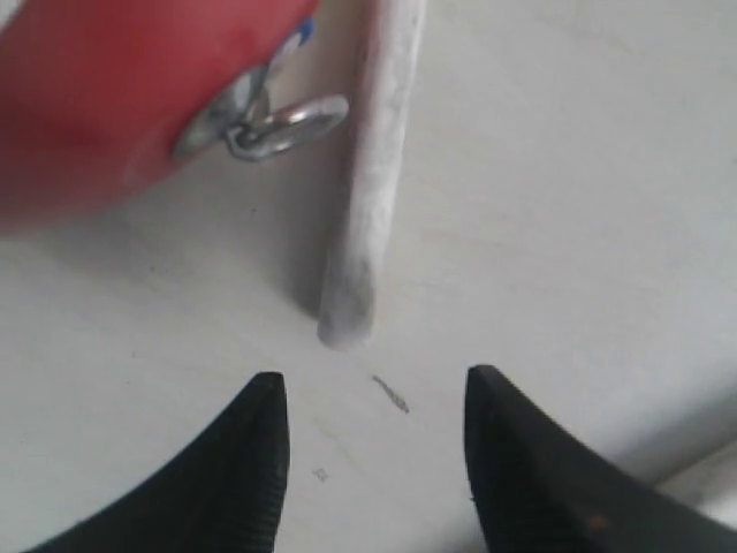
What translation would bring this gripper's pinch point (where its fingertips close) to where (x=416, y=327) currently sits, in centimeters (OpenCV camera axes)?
(1.1, -1.4, 2.8)

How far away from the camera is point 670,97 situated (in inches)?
5.14

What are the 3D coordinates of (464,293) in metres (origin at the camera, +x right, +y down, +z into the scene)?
(0.025, 0.010, 0.145)

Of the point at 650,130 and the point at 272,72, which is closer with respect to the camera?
the point at 272,72

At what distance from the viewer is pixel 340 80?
0.135 metres

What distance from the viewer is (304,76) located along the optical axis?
0.136 m

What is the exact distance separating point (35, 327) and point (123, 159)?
10.8 centimetres

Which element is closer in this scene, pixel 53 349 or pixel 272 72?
pixel 272 72

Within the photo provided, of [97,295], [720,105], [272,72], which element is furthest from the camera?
[97,295]

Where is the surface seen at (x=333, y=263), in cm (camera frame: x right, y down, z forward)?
(-0.8, 0.2, 13.7)

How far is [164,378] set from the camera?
15.8 cm

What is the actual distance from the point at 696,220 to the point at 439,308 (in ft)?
0.211

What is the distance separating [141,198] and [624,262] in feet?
0.402

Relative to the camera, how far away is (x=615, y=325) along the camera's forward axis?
0.144m

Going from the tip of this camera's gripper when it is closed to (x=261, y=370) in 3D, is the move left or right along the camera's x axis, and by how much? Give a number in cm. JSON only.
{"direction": "left", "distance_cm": 3.0}

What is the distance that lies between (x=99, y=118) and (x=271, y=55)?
0.028 metres

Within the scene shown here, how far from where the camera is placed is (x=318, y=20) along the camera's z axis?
0.133 meters

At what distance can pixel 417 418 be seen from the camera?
15.5cm

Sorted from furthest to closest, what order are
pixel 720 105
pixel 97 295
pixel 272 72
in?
pixel 97 295 > pixel 720 105 > pixel 272 72

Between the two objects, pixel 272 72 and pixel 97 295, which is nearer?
pixel 272 72

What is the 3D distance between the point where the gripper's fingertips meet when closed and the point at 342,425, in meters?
0.040

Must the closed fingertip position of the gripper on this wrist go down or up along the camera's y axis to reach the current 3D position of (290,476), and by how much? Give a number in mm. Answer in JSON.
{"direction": "down", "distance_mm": 30}

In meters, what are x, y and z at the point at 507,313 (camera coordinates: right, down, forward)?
(0.036, 0.015, 0.146)

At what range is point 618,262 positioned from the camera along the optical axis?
140 mm

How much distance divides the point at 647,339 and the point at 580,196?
41 millimetres

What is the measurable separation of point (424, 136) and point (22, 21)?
0.319ft

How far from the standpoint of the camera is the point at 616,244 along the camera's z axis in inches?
5.48
